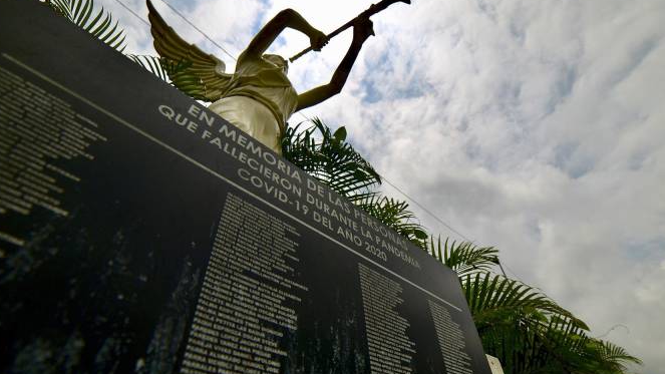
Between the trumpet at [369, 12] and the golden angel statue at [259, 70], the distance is 64 cm.
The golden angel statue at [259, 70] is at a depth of 192 cm.
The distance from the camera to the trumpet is 199 cm.
